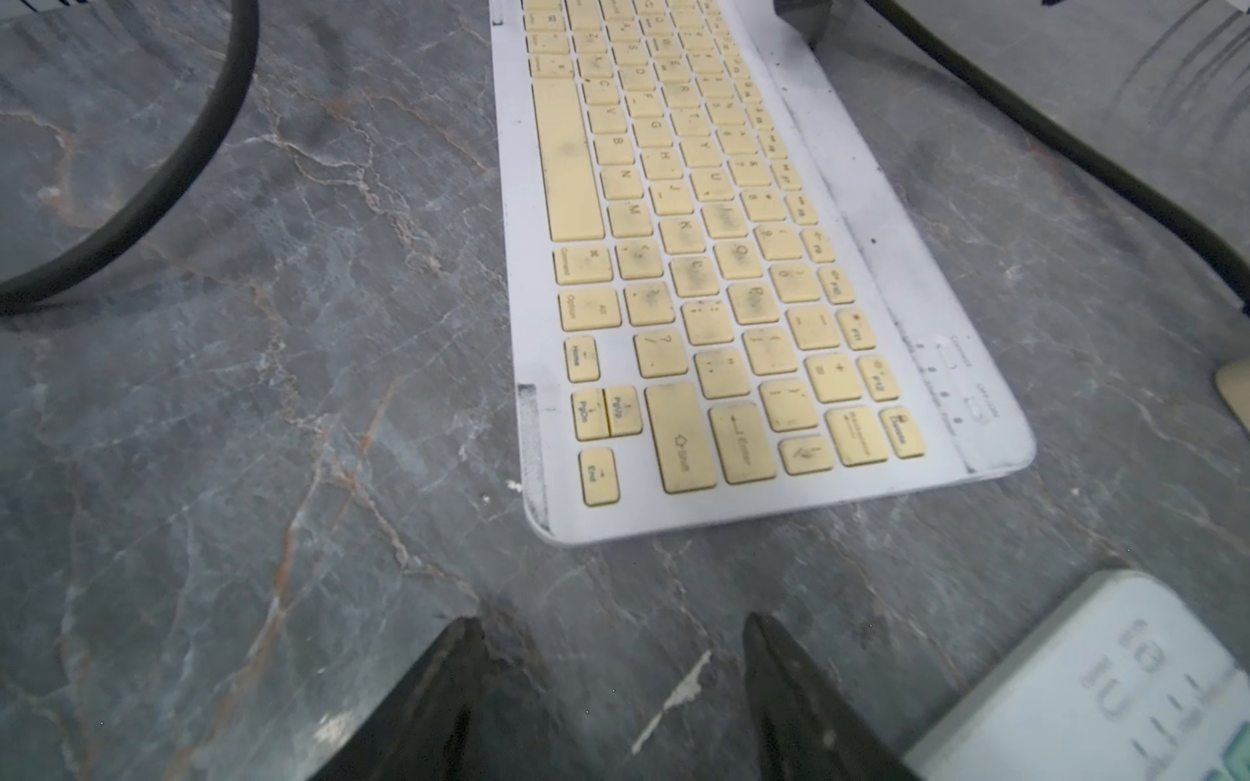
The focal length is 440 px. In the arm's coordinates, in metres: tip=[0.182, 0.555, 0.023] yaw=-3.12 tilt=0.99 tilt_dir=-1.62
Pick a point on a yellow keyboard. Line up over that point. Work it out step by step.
Yellow keyboard: pixel (722, 386)
Going straight down, the gripper lands at: (611, 639)
Error right in the image ≈ 0.032 m
Error up in the image ≈ 0.063 m
Image right, in the arm's axes = (cos(yaw), sin(yaw)) = (cos(-3.12), sin(-3.12)) = (-1.000, -0.022)
Image up, in the arm's axes = (-sin(yaw), cos(yaw)) = (0.022, -1.000)
Move = error right * image right + error up * image up = 0.032 * (-1.000, -0.022) + 0.063 * (0.022, -1.000) = (-0.031, -0.064) m
New position = tip + move = (0.182, 0.555) + (-0.031, -0.064) = (0.151, 0.491) m
Length of the move = sqrt((-0.031)^2 + (-0.064)^2) = 0.071 m
Lined up before the move (within 0.02 m)? 0.071 >= 0.02, so no
